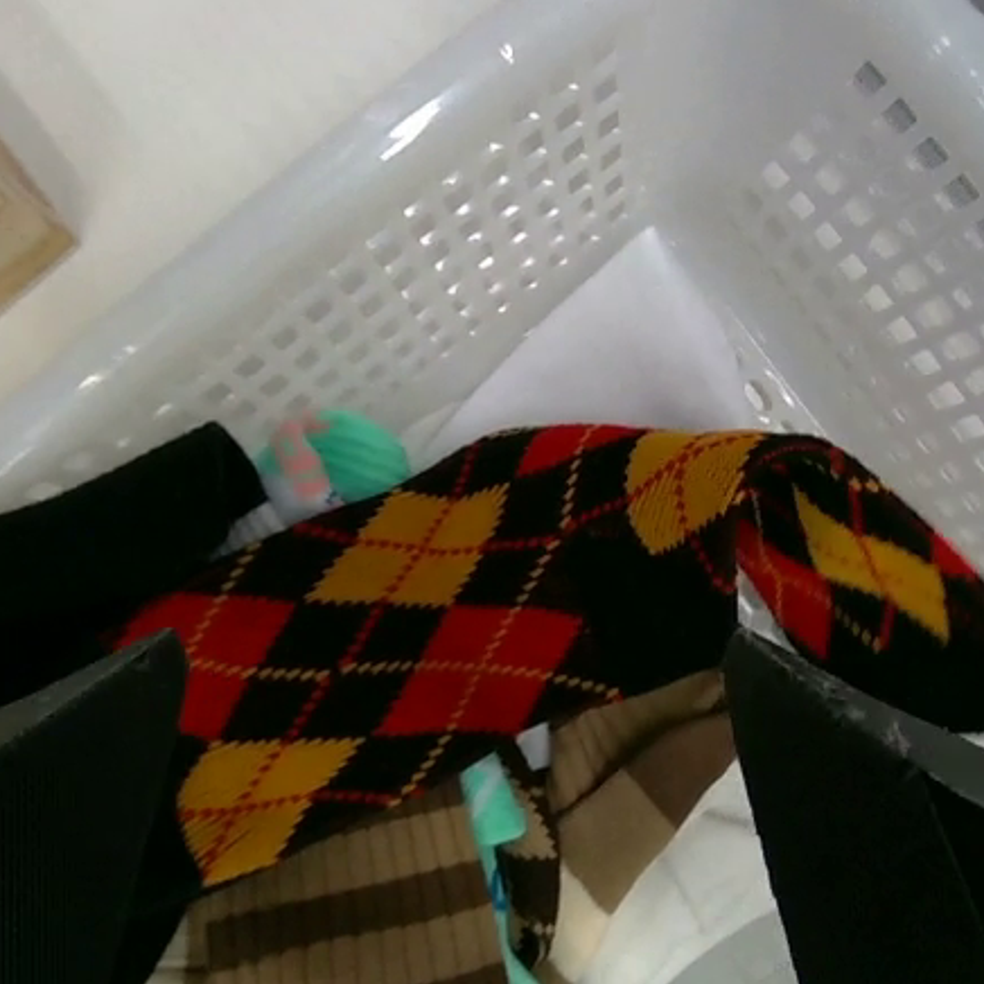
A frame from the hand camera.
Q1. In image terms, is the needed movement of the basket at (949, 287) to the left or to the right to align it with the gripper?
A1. Left.

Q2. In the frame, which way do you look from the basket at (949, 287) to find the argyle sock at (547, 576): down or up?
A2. Down.

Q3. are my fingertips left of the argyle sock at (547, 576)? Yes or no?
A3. Yes.

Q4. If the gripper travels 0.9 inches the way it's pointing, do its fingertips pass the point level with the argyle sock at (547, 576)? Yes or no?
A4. No.

